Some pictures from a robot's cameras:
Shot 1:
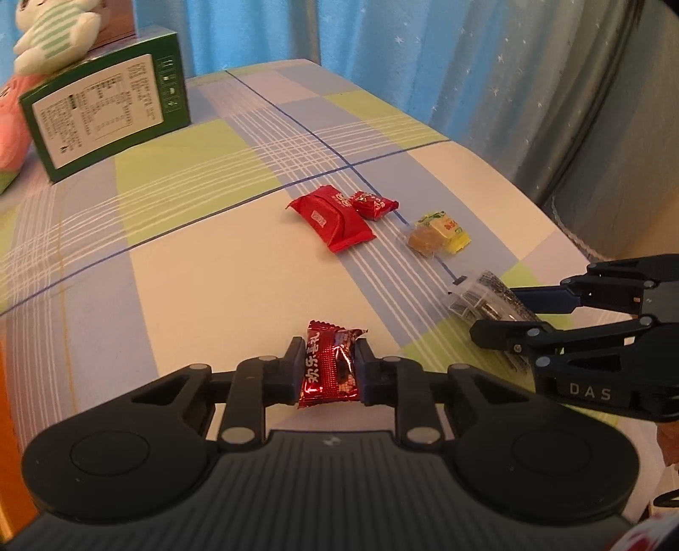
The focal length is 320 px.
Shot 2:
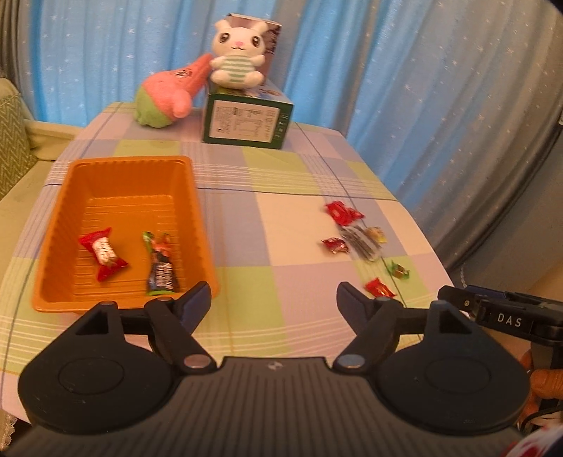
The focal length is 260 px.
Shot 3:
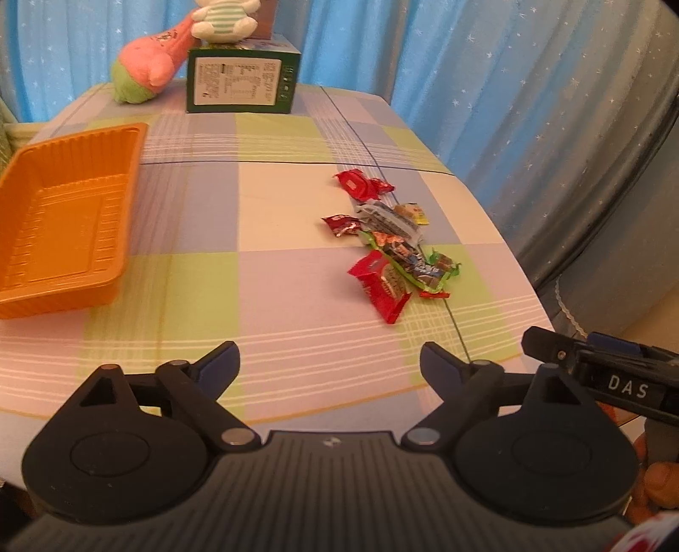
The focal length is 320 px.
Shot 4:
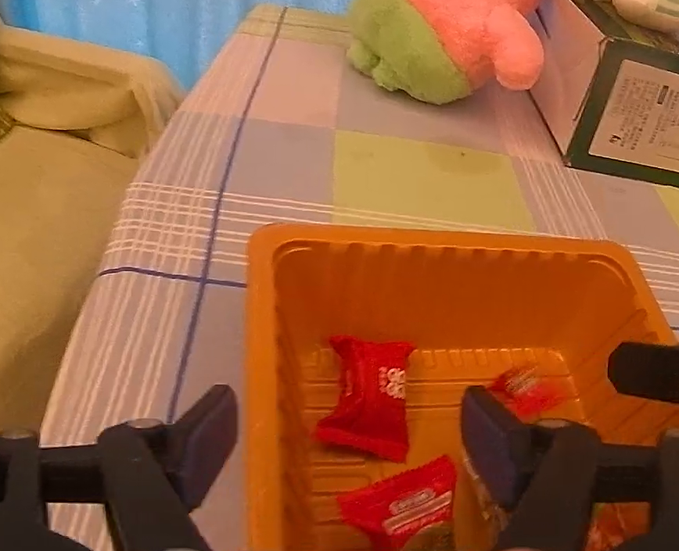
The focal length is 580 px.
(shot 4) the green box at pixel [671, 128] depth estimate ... 44 cm
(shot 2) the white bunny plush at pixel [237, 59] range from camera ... 50 cm
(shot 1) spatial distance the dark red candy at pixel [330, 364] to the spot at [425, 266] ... 12 cm
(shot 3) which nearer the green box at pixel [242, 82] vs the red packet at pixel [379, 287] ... the red packet
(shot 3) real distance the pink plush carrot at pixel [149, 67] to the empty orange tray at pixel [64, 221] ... 35 cm
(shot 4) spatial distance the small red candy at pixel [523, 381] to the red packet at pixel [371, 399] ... 10 cm
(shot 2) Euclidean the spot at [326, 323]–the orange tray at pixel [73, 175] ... 44 cm
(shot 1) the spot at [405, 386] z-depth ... 8 cm
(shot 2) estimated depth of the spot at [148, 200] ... 41 cm
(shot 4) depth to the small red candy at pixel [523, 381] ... 31 cm
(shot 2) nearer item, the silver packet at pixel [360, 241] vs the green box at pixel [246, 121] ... the silver packet
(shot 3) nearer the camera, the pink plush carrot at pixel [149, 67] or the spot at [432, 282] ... the spot at [432, 282]
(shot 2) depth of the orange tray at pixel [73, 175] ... 32 cm
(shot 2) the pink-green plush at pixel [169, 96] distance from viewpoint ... 53 cm
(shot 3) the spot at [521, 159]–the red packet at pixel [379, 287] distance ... 98 cm
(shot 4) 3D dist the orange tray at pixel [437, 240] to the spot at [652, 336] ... 12 cm
